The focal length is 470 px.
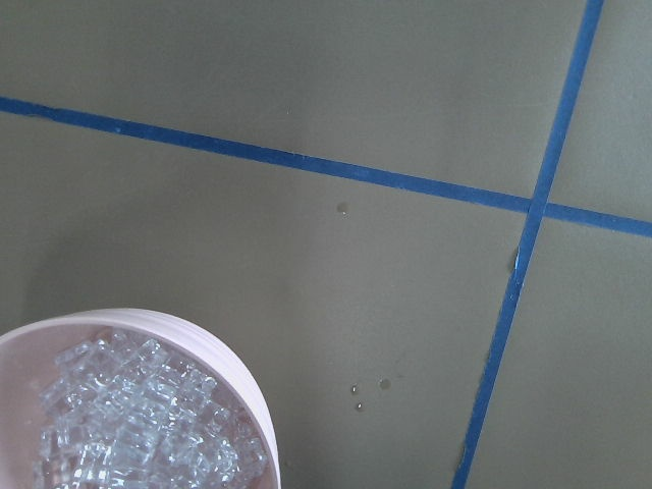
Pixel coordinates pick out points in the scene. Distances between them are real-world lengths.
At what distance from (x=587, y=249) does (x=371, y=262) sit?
0.149 metres

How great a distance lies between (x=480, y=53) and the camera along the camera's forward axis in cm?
30.4

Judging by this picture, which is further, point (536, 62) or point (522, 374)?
point (522, 374)

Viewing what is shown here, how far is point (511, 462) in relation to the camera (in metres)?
0.358

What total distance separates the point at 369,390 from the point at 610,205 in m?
0.213

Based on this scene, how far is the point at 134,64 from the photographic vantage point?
31.4cm

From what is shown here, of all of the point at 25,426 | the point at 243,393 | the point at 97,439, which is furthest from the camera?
the point at 25,426

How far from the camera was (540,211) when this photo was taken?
322mm

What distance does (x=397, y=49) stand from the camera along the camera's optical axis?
0.306 meters

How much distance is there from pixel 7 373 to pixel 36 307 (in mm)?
66

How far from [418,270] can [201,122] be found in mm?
181

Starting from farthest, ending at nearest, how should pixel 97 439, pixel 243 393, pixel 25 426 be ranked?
pixel 25 426
pixel 97 439
pixel 243 393

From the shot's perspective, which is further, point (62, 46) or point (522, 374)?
point (522, 374)

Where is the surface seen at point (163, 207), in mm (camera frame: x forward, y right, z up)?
(331, -115, 25)

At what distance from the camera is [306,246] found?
333 mm

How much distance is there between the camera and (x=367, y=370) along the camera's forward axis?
1.143 feet

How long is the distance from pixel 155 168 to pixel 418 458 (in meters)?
0.289

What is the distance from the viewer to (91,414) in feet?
1.006

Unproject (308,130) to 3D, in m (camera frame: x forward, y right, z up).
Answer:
(0.318, -0.013, 0.076)

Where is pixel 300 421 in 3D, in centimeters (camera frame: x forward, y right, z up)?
(35.8, -2.1, -13.6)

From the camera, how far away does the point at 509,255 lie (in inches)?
12.92

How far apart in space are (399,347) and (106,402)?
201 mm

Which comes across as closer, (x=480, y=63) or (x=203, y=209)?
(x=480, y=63)
